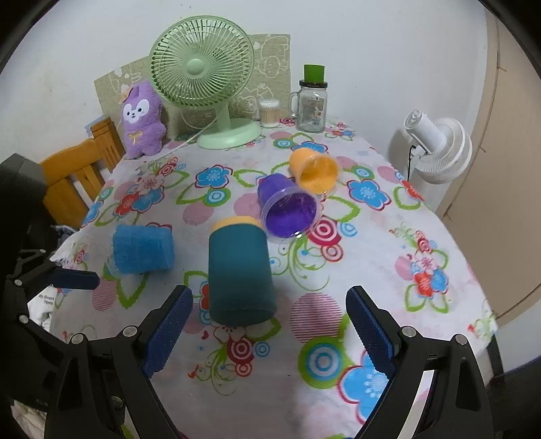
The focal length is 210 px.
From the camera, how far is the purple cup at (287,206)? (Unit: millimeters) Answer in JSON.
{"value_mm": 294}
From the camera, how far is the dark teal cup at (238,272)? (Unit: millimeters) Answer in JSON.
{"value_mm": 185}
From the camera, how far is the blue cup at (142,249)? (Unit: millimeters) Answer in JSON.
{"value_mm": 212}
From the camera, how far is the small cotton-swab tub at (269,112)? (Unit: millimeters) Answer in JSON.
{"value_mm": 503}
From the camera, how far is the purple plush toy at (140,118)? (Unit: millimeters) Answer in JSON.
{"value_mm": 414}
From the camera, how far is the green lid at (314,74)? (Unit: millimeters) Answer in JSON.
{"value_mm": 391}
